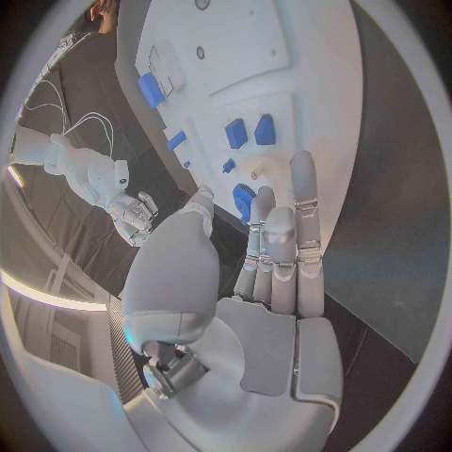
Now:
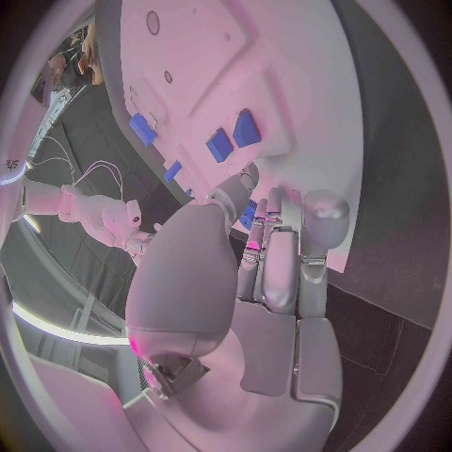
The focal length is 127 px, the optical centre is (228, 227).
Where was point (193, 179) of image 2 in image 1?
[195, 153]
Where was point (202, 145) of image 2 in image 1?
[218, 127]
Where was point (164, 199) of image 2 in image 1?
[152, 164]
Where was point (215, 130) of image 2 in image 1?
[234, 118]
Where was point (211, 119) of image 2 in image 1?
[233, 107]
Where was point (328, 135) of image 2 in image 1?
[328, 160]
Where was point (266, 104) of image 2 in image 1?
[288, 120]
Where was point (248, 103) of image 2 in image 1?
[272, 111]
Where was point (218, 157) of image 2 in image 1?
[234, 144]
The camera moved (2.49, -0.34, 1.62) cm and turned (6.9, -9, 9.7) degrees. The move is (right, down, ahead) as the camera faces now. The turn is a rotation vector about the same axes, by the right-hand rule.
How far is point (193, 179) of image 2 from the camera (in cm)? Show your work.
Match in image 1: (195, 153)
Lens distortion: too large to triangulate
Estimated depth ≈ 24.2 cm
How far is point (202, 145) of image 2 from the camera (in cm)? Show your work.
Match in image 1: (218, 127)
Lens distortion: too large to triangulate
Estimated depth ≈ 15.8 cm
